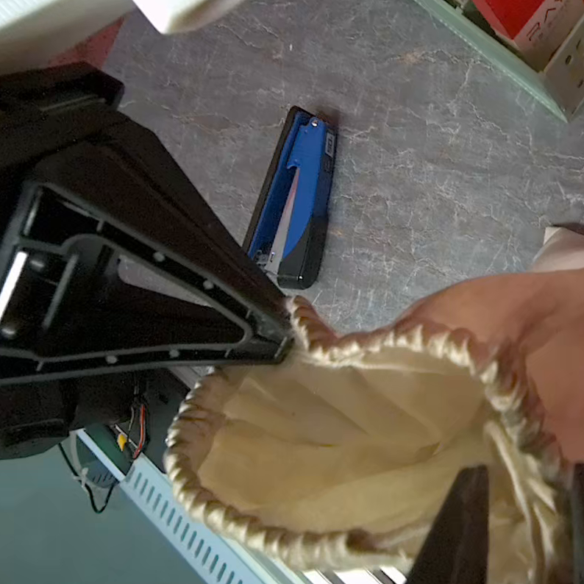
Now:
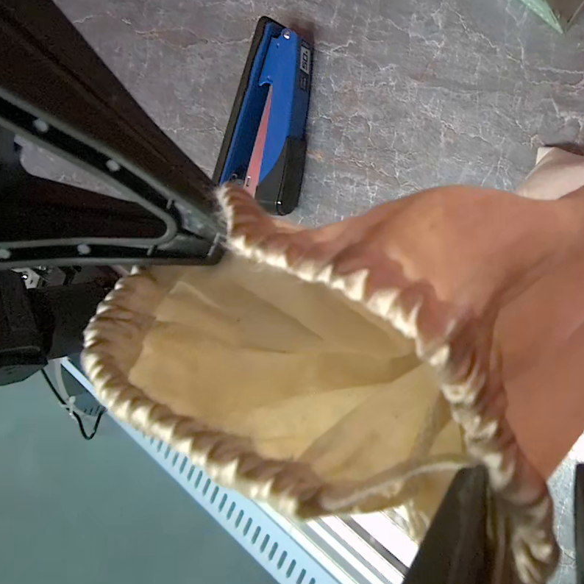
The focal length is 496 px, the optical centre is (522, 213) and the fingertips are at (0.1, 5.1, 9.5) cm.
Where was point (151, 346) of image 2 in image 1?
[219, 442]
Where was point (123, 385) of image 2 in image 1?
[198, 488]
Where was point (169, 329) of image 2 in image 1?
[235, 426]
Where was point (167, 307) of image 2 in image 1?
[234, 403]
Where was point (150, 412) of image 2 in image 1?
[224, 514]
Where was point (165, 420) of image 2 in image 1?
[238, 520]
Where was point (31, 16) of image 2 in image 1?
[152, 164]
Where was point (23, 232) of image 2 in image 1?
[127, 340]
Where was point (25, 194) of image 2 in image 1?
[124, 303]
